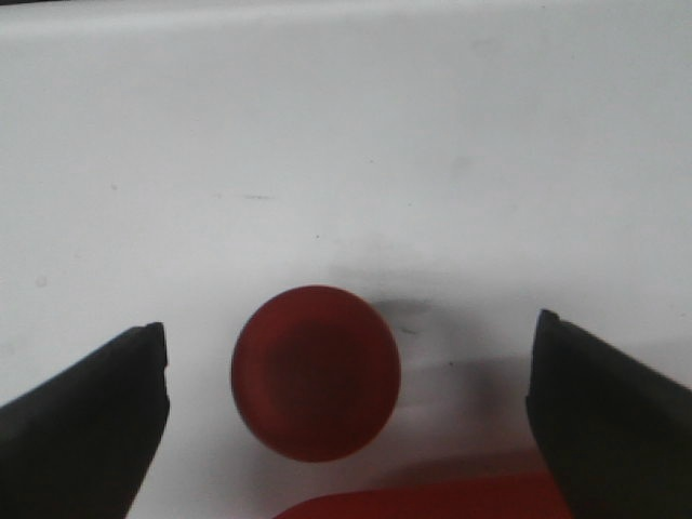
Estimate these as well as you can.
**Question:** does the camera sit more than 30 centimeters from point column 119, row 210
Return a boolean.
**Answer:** false

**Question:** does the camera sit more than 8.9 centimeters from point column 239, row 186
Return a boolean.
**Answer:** true

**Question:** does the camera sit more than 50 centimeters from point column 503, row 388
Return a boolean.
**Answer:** false

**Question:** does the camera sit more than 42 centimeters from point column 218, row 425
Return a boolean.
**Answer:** false

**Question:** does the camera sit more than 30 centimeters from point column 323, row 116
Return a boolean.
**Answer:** false

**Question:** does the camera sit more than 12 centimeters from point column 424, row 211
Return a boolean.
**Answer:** true

